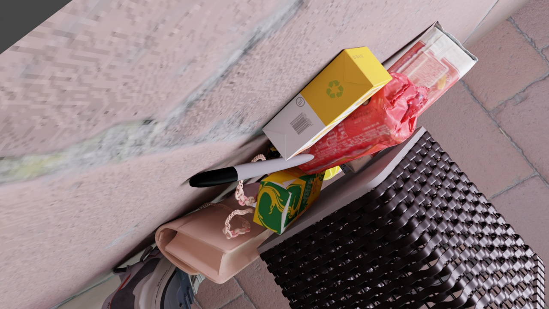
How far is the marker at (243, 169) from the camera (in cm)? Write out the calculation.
Opposite edges: (188, 182), (313, 157)
Actual size across the view ≈ 13.2 cm
Apparent size = √((313 − 188)² + (182 − 157)²) = 127 px
Focal length ≈ 390 px
Distance = focal length × actual size / apparent size = 390 × 13.2 / 127 = 40.5 cm
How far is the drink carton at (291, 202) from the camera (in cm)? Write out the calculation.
Opposite edges: (295, 166), (278, 234)
Actual size across the view ≈ 9.1 cm
Apparent size = √((295 − 278)² + (234 − 166)²) = 70 px
Distance = focal length × actual size / apparent size = 390 × 9.1 / 70 = 50.7 cm
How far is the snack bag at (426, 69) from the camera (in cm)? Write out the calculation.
Opposite edges: (343, 170), (472, 53)
Actual size across the view ≈ 23.9 cm
Apparent size = √((472 − 343)² + (170 − 53)²) = 174 px
Distance = focal length × actual size / apparent size = 390 × 23.9 / 174 = 53.6 cm
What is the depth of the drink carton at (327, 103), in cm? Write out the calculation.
Opposite edges: (272, 143), (376, 57)
Actual size across the view ≈ 13.2 cm
Apparent size = √((376 − 272)² + (143 − 57)²) = 135 px
Distance = focal length × actual size / apparent size = 390 × 13.2 / 135 = 38.1 cm
